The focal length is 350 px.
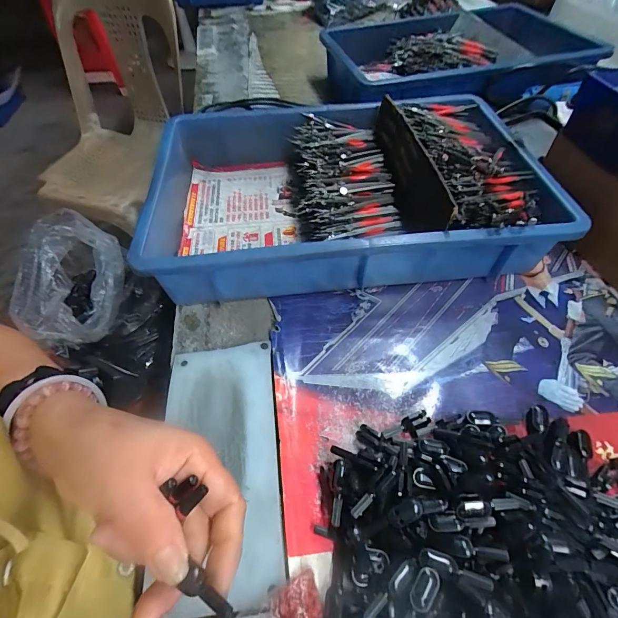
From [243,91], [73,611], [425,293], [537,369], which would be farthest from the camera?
[243,91]

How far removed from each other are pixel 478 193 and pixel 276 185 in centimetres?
27.0

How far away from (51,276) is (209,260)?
340 mm

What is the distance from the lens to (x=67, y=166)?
106.2 centimetres

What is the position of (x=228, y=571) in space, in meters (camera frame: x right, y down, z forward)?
(-0.041, 0.134, 0.178)

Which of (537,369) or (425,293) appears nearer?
(537,369)

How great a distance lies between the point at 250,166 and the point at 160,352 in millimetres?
314

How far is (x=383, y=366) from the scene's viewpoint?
335mm

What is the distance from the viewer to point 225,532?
18.9 cm

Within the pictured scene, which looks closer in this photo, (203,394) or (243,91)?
(203,394)

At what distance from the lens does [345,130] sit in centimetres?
47.5

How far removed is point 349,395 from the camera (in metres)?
0.319

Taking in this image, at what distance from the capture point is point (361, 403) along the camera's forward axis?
0.315 meters

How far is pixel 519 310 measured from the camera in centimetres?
37.2

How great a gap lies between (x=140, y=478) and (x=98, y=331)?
319mm

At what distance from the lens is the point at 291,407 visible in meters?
0.311

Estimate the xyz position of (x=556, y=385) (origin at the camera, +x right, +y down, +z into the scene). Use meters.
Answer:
(0.225, 0.069, 0.321)

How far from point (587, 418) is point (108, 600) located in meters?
0.403

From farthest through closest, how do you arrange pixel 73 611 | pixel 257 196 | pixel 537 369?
pixel 257 196, pixel 537 369, pixel 73 611

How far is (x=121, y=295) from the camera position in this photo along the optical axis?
49.5cm

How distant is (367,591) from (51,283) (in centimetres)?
53.7

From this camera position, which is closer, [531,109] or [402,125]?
[402,125]

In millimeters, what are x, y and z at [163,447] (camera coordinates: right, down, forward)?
(-83, 79, 200)
